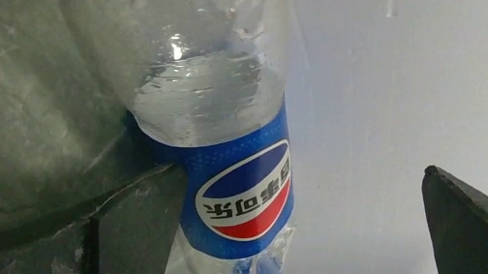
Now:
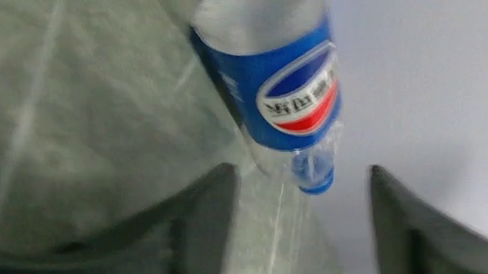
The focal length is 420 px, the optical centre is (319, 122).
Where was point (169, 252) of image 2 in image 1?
on the gripper
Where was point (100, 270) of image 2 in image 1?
on the gripper
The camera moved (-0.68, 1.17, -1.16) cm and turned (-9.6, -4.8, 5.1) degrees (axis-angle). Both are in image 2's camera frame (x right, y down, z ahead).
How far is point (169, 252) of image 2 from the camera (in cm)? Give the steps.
In image 1: it moves with the camera, so can't triangulate
Depth by eye: about 9.1 cm
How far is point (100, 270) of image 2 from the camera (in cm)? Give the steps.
In image 1: it moves with the camera, so can't triangulate
Depth by eye: about 6.3 cm
